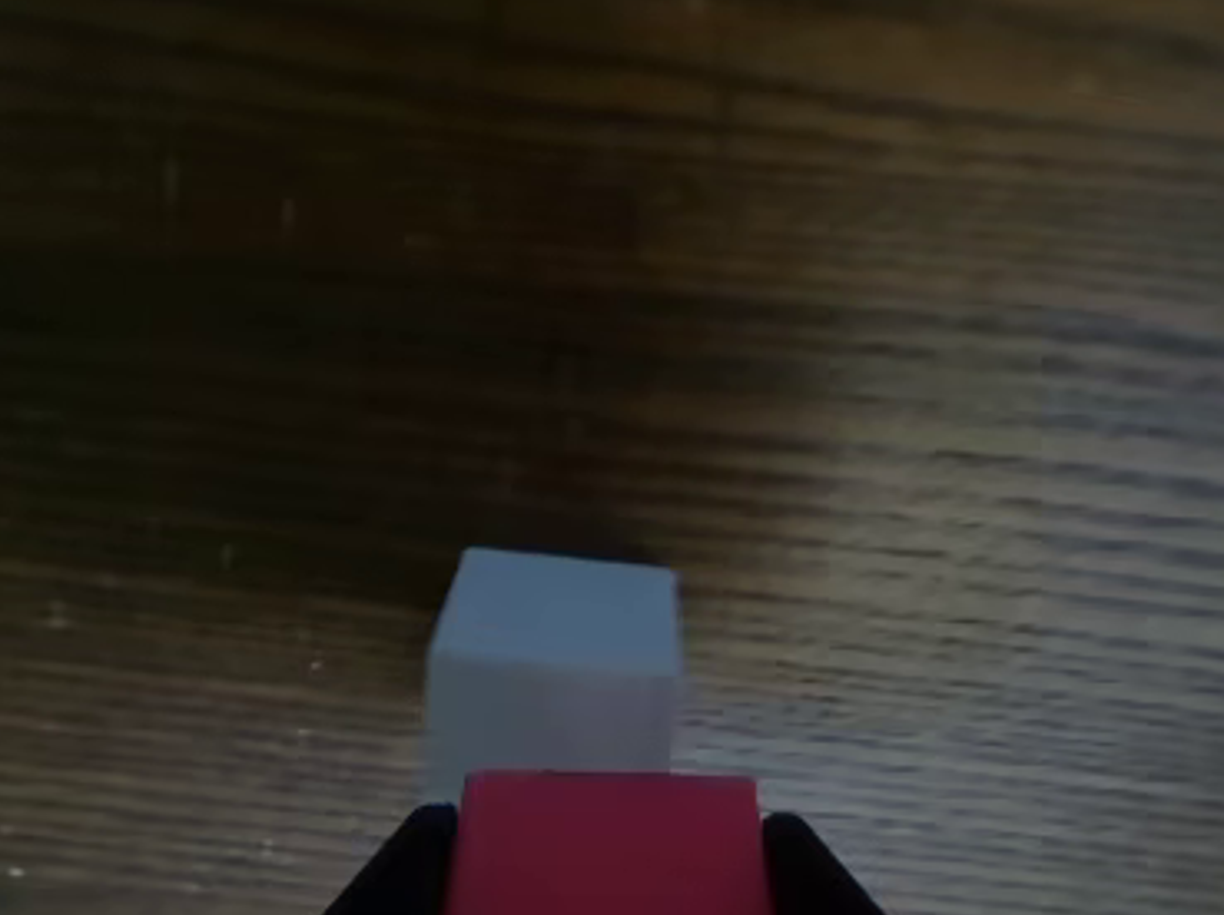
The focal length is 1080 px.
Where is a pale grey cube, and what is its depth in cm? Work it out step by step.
Position in the image: (552, 658)
Opposite edges: (425, 671), (677, 682)
Size in the image = √((677 - 425)² + (682 - 671)²) = 252 px
Physical size ≈ 2.6 cm
Distance from the camera = focal length · physical size / size in the image = 1080 · 2.6 / 252 = 11.1 cm
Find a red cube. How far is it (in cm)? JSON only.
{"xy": [605, 903], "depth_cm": 7.9}
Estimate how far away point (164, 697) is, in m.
0.14
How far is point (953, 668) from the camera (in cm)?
13.6
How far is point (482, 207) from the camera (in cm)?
11.9
